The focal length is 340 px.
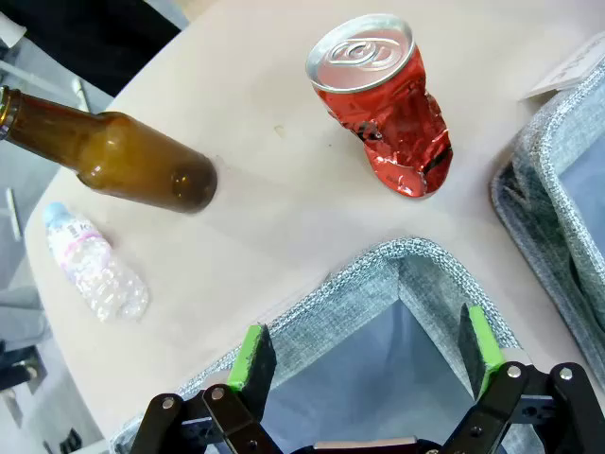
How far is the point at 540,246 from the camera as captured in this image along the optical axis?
198 millimetres

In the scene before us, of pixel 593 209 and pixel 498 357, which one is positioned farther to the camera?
pixel 593 209

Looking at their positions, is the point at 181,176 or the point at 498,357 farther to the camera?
the point at 181,176

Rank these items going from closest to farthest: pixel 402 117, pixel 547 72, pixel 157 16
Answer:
1. pixel 402 117
2. pixel 547 72
3. pixel 157 16

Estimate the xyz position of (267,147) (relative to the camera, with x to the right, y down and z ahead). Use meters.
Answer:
(-0.029, -0.071, 0.278)

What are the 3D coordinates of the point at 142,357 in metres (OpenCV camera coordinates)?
(-0.156, 0.122, 0.294)

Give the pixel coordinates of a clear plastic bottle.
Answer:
[95, 270]

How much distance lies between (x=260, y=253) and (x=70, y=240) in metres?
0.19

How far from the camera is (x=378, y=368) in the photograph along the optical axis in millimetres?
225

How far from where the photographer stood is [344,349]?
0.23 m

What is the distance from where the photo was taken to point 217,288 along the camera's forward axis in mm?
277

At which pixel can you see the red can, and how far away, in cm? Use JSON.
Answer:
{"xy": [388, 113], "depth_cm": 14.5}

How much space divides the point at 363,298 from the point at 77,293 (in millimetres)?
317

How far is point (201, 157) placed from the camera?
27.0 centimetres

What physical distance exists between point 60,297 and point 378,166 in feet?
1.27

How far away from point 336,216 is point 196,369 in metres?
0.18

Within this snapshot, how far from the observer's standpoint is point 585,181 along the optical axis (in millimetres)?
193

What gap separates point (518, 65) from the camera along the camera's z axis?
221 mm

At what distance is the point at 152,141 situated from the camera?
0.673 feet
